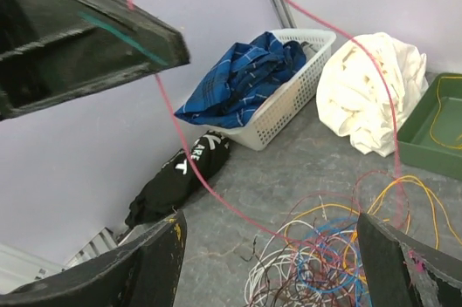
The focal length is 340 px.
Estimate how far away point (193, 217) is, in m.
0.730
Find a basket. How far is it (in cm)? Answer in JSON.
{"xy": [293, 93], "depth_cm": 74.8}
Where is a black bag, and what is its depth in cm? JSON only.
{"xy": [166, 192], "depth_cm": 75.6}
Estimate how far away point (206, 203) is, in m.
0.739
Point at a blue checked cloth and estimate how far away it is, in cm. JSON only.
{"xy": [253, 69], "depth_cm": 67.6}
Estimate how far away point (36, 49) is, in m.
0.145
